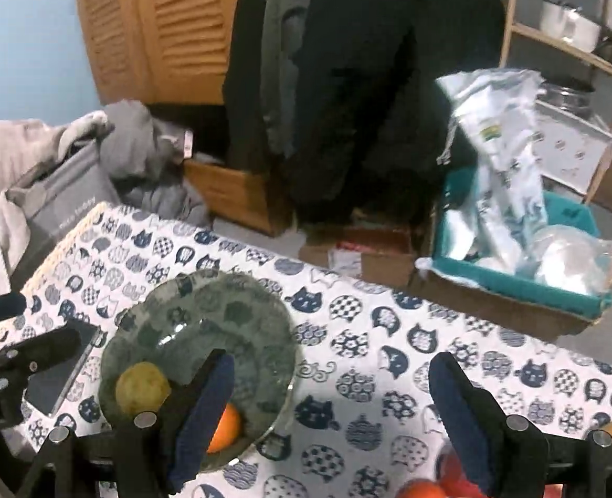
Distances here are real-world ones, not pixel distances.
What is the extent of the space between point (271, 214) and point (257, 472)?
75.0 cm

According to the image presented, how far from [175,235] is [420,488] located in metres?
0.48

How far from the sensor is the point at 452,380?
0.09 metres

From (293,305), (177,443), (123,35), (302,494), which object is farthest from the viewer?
(123,35)

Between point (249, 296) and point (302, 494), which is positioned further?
point (249, 296)

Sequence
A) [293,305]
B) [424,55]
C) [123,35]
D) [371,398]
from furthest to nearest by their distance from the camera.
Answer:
[123,35]
[424,55]
[293,305]
[371,398]

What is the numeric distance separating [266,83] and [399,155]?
28.6 cm

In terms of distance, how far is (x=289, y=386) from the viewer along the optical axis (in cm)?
29.1

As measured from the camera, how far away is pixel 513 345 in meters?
0.32

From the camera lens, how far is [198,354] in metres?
0.37

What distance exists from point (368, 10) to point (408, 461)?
1.948ft

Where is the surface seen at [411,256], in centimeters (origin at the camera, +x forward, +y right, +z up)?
(72.0, 24.2, -1.4)

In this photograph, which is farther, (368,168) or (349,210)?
(349,210)

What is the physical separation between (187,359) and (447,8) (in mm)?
652

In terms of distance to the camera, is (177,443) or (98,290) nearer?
(177,443)

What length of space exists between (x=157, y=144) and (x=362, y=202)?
23.84 inches

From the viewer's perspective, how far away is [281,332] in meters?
0.37

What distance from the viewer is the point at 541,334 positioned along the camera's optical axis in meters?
0.48

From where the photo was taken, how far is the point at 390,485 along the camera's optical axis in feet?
0.80

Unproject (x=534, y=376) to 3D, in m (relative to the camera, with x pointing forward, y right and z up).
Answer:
(0.293, 0.270, -0.148)

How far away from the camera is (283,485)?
0.24 meters

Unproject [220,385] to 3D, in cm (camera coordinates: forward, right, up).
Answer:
(9.8, -2.9, -4.4)

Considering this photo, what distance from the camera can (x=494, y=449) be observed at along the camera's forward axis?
0.188 feet
